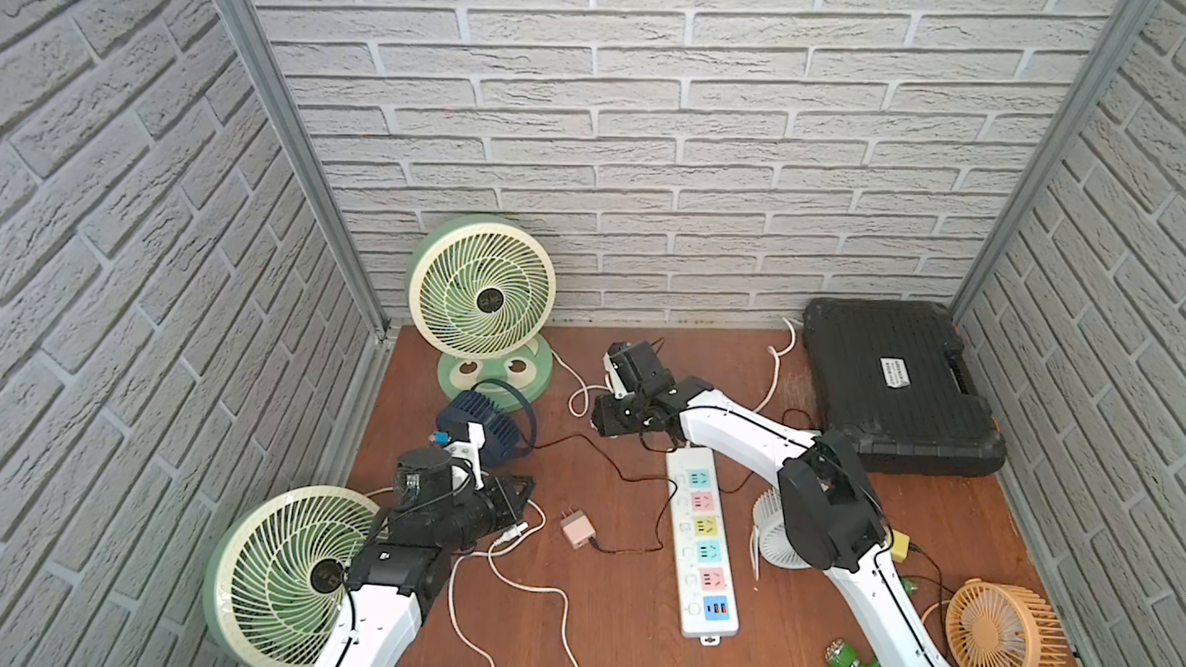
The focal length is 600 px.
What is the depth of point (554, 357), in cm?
115.6
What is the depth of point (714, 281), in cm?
117.8
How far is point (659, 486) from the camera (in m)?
0.99
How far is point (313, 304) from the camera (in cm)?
103.1
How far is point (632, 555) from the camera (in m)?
0.92
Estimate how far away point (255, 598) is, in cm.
70.0
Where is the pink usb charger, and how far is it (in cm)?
(577, 526), 92.6 cm
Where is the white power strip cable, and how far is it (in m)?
(782, 353), 1.189 m
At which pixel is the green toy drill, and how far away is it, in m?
(834, 650), 0.805 m
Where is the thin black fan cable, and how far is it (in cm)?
(560, 441), 102.0 cm
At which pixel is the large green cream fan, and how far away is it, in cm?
(277, 576), 72.2 cm
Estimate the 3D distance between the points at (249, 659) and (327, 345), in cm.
55.7
